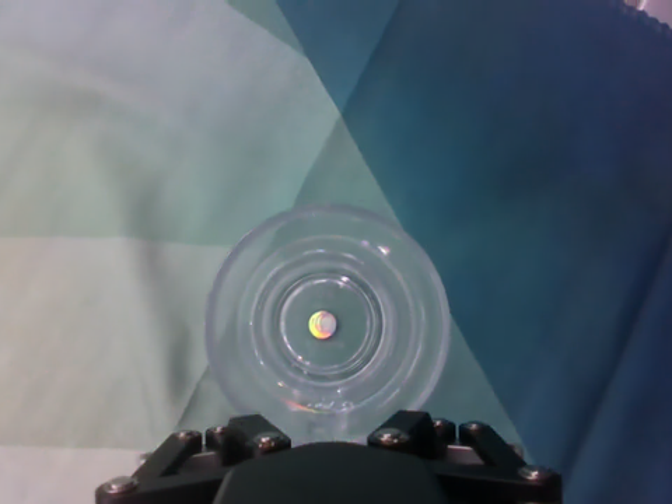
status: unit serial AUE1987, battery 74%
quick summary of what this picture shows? A black gripper is at the bottom edge, next to a clear round cup on a cloth patterned in blue, green and pale areas.
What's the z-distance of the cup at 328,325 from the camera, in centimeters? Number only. 35.6
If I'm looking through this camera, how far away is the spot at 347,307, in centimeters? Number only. 35.7
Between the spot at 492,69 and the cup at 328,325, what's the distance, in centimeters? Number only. 18.1
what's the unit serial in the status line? The unit serial is AUE1987.
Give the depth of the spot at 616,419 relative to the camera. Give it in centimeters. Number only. 35.5
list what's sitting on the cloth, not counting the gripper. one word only cup
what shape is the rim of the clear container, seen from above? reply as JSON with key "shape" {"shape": "circle"}
